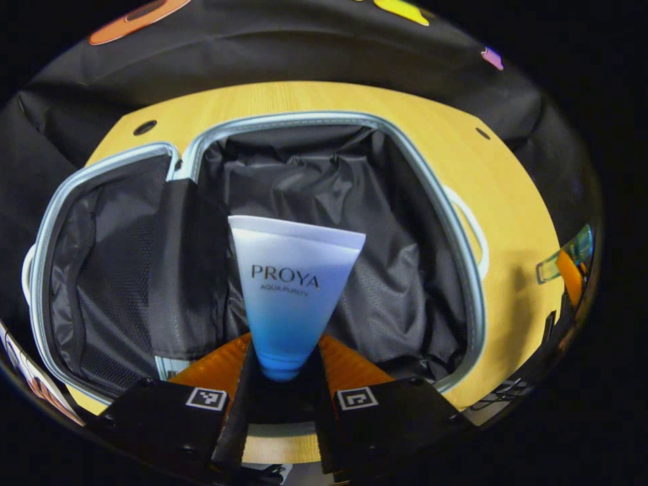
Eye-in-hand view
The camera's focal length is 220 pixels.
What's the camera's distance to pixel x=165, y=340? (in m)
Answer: 0.097 m
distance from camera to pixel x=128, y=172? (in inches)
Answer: 6.8 in
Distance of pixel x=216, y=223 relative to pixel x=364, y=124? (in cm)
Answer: 20.1 cm
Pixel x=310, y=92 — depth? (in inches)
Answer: 13.8 in
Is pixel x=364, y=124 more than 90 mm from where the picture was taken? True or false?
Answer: true
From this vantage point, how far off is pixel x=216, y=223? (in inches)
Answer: 7.0 in
